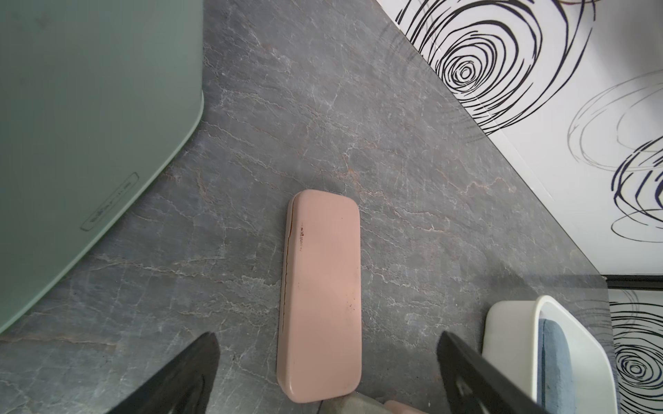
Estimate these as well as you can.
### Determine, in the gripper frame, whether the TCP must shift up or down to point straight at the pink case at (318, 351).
down

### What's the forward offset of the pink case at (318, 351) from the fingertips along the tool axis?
approximately 2.3 inches

